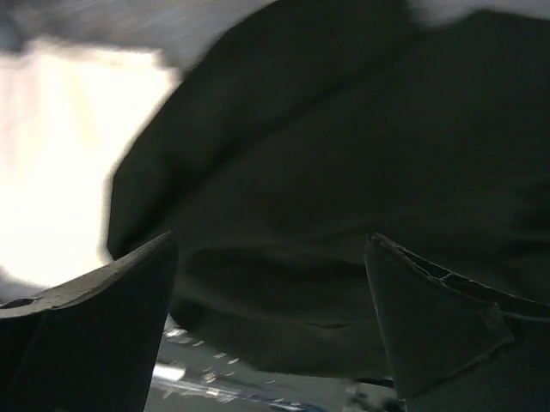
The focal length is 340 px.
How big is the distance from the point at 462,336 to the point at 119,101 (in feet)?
1.057

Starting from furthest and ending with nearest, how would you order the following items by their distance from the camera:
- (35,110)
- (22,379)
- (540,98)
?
(35,110) → (540,98) → (22,379)

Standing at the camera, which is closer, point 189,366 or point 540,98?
point 540,98

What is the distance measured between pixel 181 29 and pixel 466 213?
284mm

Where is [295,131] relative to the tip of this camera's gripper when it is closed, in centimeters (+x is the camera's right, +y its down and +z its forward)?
(1.6, -6.9, 8.3)

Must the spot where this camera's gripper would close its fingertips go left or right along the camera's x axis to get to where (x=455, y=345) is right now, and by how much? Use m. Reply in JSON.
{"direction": "right", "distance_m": 0.044}

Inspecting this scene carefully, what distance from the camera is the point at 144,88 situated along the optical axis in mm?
299

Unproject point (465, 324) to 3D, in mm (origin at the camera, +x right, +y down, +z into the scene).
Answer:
(42, 26, 73)

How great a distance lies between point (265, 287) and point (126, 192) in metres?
0.130

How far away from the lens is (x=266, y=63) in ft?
0.759

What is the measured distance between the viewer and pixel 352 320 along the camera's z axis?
0.875 ft

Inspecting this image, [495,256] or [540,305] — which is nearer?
[540,305]

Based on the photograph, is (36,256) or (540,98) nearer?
(540,98)

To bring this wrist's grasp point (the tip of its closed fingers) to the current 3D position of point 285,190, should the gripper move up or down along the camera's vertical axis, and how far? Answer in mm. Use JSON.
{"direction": "up", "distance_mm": 28}

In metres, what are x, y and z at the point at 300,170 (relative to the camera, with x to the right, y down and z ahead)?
(0.018, -0.026, 0.233)

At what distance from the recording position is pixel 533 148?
20.7 cm

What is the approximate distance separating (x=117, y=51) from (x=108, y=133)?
0.243ft

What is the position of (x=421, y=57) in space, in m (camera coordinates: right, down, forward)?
(0.092, -0.095, 0.209)

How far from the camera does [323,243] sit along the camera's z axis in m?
0.250

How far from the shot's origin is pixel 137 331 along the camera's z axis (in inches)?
4.14

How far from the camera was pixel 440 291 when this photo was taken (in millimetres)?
86

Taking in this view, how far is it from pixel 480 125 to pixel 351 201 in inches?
3.64

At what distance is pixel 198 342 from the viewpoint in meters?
0.361

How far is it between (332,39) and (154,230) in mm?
184

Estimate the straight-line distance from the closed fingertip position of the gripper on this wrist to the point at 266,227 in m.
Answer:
0.086

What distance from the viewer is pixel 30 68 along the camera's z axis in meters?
0.321

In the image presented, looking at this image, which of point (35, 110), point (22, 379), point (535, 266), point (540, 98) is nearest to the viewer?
point (22, 379)
